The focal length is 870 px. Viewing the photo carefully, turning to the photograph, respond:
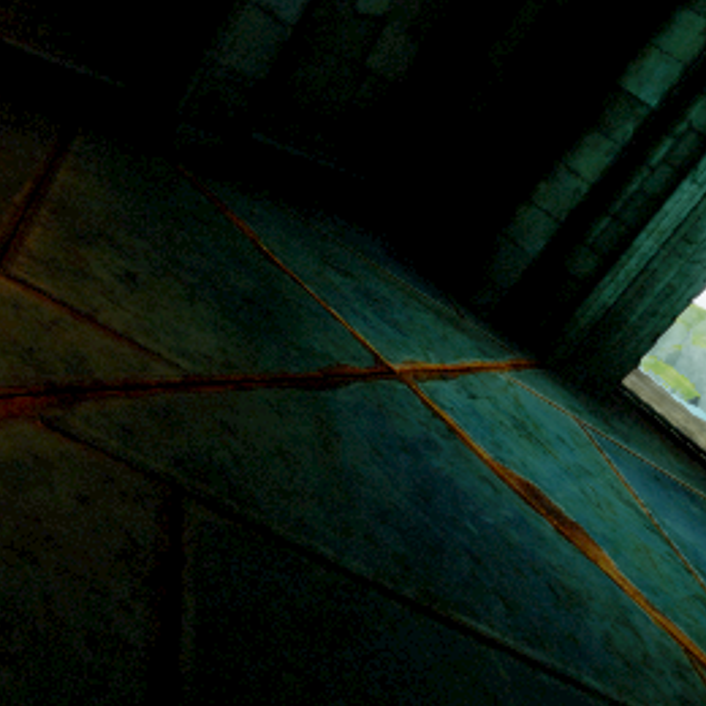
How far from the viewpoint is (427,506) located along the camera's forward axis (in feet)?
10.7

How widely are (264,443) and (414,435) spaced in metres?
1.08

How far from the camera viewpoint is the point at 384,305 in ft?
17.2

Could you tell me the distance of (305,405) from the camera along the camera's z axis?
330 centimetres

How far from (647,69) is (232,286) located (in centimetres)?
402

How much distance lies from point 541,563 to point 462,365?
74.6 inches

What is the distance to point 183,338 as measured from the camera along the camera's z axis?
10.2 feet

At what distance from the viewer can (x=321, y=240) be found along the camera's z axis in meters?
5.63

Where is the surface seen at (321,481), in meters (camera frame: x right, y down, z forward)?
(-0.11, 0.41, 2.89)

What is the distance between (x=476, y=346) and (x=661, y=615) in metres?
2.35

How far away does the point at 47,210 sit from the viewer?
327 centimetres

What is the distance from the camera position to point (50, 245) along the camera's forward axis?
304 centimetres

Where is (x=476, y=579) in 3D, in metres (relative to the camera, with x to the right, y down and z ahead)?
(0.40, 0.74, 3.02)

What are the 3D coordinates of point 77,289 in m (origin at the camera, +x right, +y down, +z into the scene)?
(-0.94, -0.22, 2.90)

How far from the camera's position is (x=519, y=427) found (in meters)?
4.89

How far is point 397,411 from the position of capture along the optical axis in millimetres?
3888
